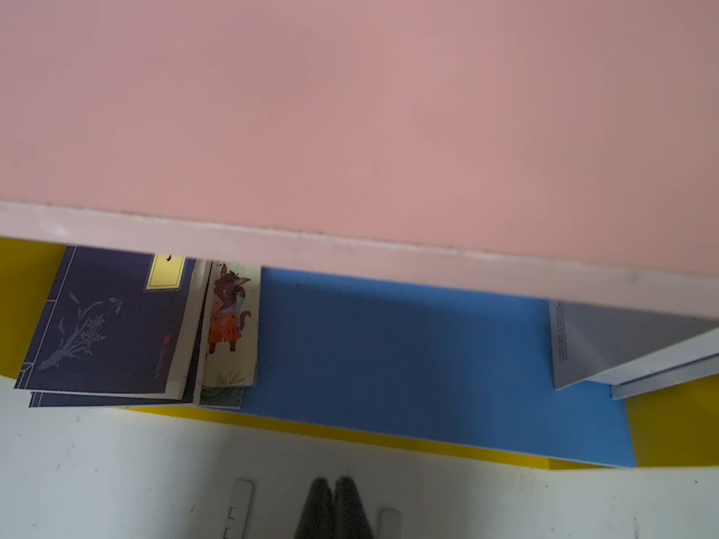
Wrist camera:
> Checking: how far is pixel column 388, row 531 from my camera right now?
About 387 mm.
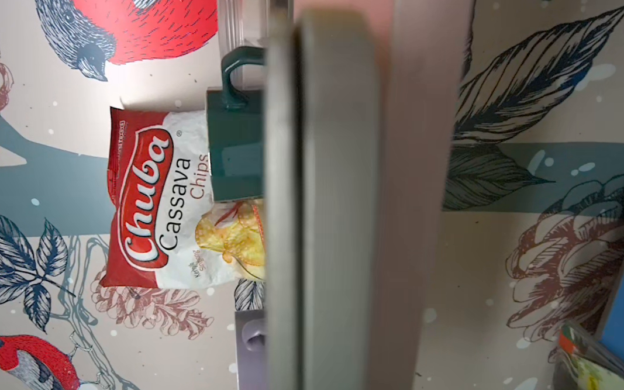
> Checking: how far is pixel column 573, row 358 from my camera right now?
About 369 mm.
